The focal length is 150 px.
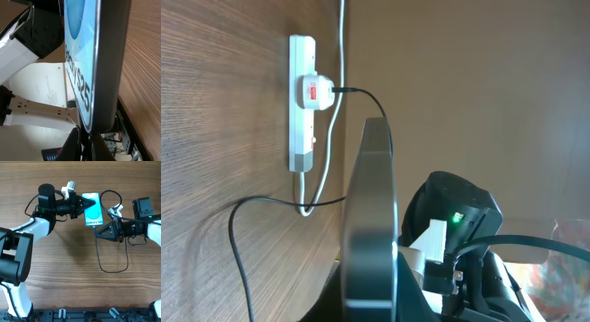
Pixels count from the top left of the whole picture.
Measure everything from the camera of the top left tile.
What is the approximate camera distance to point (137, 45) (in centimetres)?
36.8

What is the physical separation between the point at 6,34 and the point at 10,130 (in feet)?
11.970

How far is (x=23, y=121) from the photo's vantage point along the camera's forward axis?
376 millimetres

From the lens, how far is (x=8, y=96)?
373 millimetres

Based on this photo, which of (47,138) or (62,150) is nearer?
(62,150)

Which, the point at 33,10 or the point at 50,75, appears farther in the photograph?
the point at 50,75

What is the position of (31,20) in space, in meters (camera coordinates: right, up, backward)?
(-0.066, 0.082, -0.205)

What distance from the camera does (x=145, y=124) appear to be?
0.356 meters

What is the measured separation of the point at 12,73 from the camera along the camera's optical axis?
27.0cm

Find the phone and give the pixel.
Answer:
[111, 61]

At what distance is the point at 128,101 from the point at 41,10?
0.359 metres

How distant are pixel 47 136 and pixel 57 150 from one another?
6.252 ft

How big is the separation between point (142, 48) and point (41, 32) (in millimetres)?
237

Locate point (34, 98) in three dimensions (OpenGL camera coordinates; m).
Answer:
(-0.952, -0.367, -3.174)

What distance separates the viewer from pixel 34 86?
3.056 meters

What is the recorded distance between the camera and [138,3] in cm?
34.7

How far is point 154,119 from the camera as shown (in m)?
0.317

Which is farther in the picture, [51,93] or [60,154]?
[51,93]
